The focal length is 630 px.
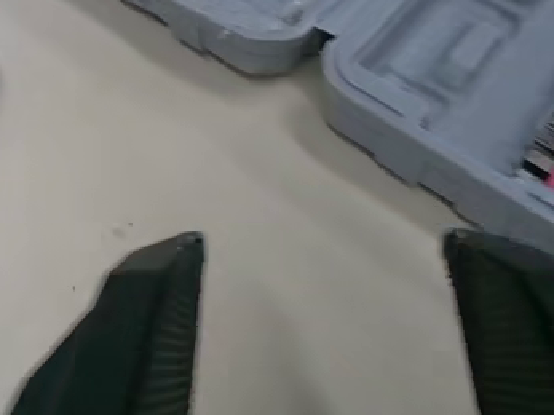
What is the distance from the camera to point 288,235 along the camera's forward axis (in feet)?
0.526

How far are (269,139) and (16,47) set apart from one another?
8.3 cm

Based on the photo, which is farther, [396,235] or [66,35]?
[66,35]

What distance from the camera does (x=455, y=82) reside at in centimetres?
18.8

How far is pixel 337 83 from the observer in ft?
0.549

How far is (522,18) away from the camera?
0.209 m

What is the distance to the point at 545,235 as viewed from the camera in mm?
155

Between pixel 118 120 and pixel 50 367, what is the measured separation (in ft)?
0.389

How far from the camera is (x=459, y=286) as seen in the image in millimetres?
108

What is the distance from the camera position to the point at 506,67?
0.196 meters

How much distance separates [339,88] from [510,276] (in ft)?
0.311

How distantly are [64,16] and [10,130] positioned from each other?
1.88 inches

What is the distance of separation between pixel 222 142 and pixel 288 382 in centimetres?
7.0

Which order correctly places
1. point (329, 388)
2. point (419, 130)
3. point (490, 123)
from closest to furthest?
point (329, 388) < point (419, 130) < point (490, 123)

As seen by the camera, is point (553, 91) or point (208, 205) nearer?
point (208, 205)

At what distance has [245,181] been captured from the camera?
0.553ft

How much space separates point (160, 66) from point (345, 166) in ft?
0.213

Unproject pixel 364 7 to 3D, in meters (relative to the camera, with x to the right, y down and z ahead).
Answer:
(0.027, -0.061, 0.191)

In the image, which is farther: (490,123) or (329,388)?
(490,123)

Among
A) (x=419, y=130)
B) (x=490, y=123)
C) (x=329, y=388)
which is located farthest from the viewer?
(x=490, y=123)

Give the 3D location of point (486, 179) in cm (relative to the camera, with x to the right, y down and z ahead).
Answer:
(5.2, -0.7, 15.7)

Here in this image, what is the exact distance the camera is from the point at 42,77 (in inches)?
7.21

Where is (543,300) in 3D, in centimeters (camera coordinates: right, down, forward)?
(3.2, 1.1, 7.4)
